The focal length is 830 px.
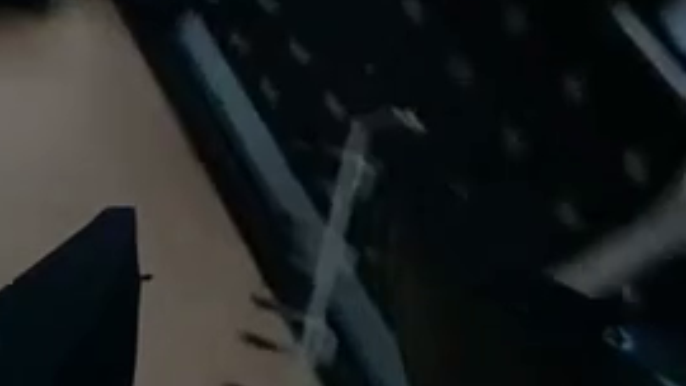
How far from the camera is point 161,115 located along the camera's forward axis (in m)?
0.446

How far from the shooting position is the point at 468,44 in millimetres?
327

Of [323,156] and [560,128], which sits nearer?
[560,128]

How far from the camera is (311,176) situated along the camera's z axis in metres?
0.409

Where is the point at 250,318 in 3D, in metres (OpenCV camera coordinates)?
(-0.046, 0.061, 0.410)

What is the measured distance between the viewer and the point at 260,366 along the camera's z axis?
1.314 feet

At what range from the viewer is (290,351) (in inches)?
16.23

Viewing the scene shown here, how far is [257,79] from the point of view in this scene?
16.44 inches

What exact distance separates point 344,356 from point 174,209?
11.0cm

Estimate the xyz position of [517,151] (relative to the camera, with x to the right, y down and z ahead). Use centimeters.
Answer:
(6.3, -1.7, 32.7)

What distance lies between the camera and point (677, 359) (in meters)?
0.073

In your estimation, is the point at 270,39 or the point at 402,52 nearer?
the point at 402,52

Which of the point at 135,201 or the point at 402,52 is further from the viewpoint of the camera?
the point at 135,201

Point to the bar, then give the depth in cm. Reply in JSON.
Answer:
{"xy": [316, 298], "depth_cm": 41.2}

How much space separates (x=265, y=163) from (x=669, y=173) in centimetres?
20.0

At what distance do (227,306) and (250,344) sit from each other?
2.1 cm

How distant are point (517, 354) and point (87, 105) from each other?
1.259ft

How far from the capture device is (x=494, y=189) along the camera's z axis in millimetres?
338
